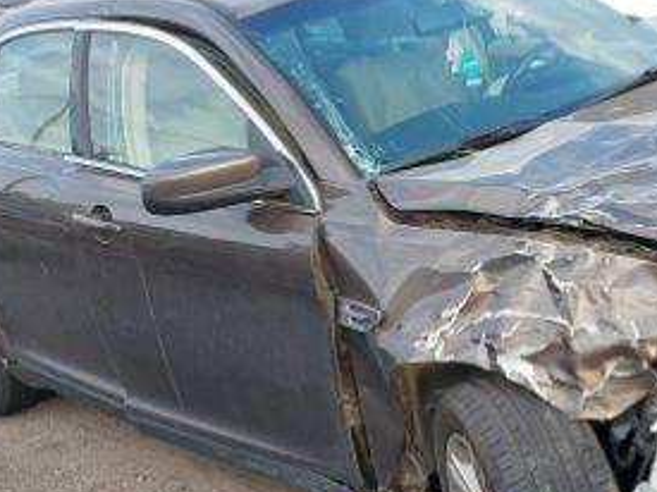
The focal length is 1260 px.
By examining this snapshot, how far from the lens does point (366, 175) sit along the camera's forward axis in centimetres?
329

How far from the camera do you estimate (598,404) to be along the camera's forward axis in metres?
2.58

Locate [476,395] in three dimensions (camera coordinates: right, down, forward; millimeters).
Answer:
(337, 339, 2838)

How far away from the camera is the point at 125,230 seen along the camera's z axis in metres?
3.95

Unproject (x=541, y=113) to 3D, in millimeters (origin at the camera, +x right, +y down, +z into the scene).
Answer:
(598, -372, 3547)

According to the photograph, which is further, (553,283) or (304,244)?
(304,244)

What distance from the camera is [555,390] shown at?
262 centimetres

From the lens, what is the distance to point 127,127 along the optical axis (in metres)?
4.06

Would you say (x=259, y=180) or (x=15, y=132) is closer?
(x=259, y=180)

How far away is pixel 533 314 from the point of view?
8.78 ft

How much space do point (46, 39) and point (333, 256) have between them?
5.95 feet

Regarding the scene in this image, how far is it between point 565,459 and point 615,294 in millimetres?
380

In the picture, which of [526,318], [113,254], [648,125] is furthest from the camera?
[113,254]

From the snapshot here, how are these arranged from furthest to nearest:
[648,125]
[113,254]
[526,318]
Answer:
[113,254]
[648,125]
[526,318]

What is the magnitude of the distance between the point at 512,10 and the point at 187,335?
4.60 feet

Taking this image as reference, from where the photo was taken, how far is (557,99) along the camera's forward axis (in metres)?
3.62

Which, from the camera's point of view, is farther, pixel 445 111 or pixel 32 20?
pixel 32 20

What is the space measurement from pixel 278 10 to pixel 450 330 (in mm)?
1335

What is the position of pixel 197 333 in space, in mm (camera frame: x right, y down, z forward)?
(-391, 263, 3807)

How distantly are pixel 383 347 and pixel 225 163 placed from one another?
65cm

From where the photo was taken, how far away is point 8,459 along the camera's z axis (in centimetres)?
525

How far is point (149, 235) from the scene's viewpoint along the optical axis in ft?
12.6

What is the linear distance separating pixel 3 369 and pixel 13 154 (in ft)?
3.55
